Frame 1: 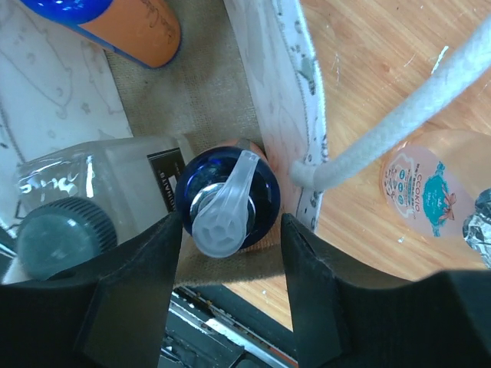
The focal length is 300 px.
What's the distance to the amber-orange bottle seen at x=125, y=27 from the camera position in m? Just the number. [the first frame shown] 0.172
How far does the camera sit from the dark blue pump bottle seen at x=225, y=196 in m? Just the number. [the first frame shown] 0.122
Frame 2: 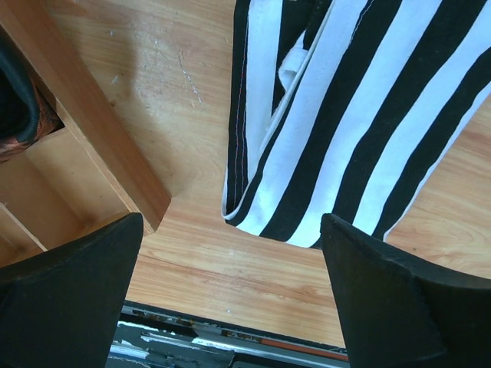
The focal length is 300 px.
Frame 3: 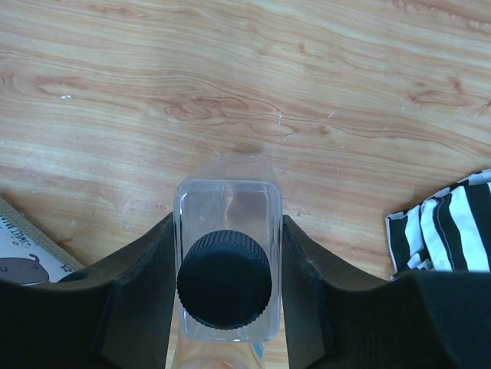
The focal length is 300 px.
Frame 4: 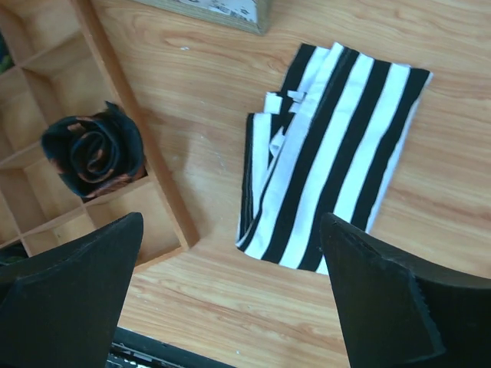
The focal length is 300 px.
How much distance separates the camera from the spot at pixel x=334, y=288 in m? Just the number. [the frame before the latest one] 0.061
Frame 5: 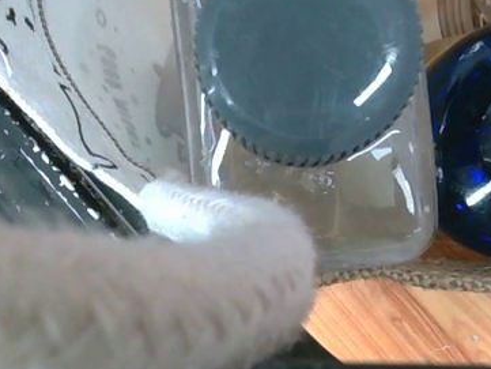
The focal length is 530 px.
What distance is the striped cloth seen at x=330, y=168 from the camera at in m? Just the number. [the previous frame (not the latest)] 0.309
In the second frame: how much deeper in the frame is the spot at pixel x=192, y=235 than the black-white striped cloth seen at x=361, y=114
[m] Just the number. 0.086
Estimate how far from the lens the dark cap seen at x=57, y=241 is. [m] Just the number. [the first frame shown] 0.109
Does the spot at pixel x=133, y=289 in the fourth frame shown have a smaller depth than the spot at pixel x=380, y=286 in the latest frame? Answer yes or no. no
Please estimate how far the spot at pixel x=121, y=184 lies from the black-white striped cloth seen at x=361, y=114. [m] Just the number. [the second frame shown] 0.159
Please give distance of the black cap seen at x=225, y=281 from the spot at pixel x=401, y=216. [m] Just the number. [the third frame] 0.265
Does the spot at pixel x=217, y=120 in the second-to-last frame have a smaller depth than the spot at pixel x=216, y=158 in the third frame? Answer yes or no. no
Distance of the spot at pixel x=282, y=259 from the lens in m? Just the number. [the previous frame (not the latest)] 0.310
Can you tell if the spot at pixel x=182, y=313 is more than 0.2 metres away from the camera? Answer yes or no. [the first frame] yes
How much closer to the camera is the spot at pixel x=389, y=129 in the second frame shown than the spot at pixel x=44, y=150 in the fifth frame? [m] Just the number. 0.113
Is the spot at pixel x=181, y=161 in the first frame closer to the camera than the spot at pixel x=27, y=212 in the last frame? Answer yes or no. yes
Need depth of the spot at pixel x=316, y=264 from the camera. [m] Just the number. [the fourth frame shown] 0.308
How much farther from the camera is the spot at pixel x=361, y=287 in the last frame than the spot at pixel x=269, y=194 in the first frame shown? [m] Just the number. 0.123
